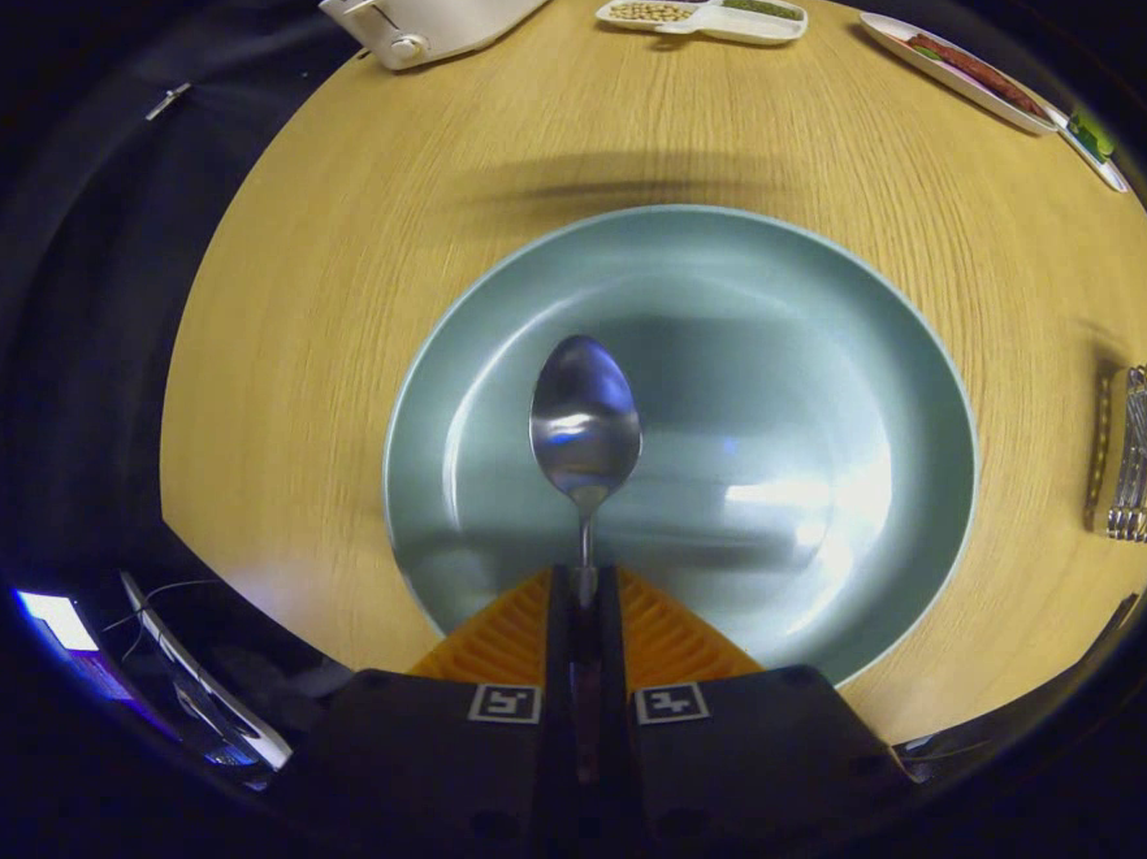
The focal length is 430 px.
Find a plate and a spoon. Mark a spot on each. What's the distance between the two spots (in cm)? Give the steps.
Plate: pixel (852, 352), depth ~ 12.5 cm
Spoon: pixel (585, 425), depth ~ 13.4 cm
Difference in the image plane ~ 9.5 cm
Depth difference = 13.4 - 12.5 = 0.9 cm
Straight-line distance = sqrt(difference in the image plane**2 + depth difference**2) = sqrt(9.5**2 + 0.9**2) = 9.5 cm
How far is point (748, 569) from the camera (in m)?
0.132
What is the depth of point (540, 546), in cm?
14.7
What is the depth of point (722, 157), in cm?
15.3
